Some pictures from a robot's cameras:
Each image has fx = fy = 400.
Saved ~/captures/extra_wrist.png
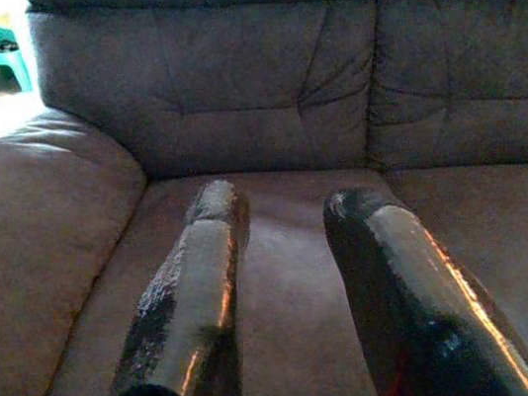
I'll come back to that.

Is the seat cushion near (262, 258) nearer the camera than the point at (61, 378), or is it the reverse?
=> the point at (61, 378)
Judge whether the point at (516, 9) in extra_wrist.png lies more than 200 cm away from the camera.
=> no
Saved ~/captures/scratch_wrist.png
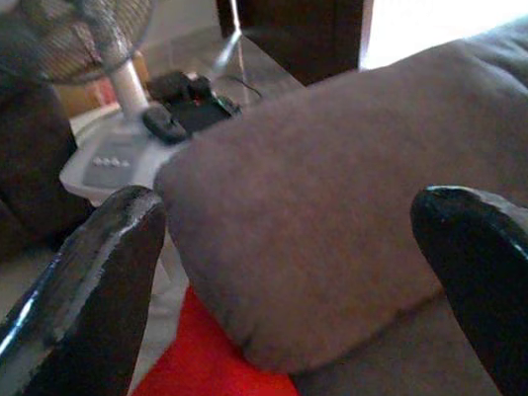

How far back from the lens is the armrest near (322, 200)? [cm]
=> 36.3 cm
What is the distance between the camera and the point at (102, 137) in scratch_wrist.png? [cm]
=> 76.6 cm
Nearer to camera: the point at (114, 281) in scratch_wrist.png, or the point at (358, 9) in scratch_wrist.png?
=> the point at (114, 281) in scratch_wrist.png
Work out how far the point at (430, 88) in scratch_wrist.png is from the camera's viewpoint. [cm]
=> 44.8 cm
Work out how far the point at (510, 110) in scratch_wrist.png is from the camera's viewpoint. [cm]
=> 44.4 cm
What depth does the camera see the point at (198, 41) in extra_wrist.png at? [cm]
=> 72.1 cm
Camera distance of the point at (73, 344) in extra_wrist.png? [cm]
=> 46.5 cm
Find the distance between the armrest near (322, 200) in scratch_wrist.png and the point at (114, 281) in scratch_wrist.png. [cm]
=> 30.5 cm
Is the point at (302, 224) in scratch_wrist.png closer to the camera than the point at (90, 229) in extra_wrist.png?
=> yes
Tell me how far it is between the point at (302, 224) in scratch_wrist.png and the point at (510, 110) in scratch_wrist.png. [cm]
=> 27.6 cm
